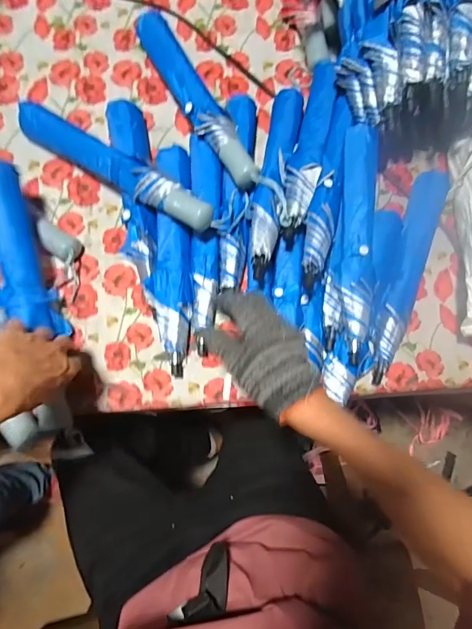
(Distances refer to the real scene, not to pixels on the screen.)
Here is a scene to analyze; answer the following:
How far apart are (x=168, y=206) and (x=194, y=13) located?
1.387ft

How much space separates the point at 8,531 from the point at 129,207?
1.13 meters

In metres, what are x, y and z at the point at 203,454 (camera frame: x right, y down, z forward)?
(-0.079, 0.360, 0.995)

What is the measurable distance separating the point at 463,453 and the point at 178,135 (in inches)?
48.10

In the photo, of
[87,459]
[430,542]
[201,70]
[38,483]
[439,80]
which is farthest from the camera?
[38,483]

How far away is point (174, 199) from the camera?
1.801 feet

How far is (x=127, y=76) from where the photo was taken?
714 mm

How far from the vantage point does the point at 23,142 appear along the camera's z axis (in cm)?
68.4

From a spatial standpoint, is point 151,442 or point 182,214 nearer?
point 182,214

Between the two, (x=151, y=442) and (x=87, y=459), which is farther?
(x=151, y=442)

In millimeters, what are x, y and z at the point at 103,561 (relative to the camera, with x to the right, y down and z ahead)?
(-182, 347, 548)

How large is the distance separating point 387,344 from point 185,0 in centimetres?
69.1

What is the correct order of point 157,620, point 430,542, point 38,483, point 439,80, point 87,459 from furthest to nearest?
point 38,483, point 87,459, point 439,80, point 157,620, point 430,542

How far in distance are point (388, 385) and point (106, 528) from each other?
1.517 ft

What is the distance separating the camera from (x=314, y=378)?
14.89 inches

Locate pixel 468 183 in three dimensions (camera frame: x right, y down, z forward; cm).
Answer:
(35.4, -19.7, 58.0)

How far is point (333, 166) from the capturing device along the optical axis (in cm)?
57.1

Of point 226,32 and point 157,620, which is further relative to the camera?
point 226,32

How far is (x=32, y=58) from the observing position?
0.73 meters

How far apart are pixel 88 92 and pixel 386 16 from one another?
1.545ft

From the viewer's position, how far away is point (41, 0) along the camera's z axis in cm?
76.0

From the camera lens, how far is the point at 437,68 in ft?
1.71

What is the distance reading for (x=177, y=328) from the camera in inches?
21.98
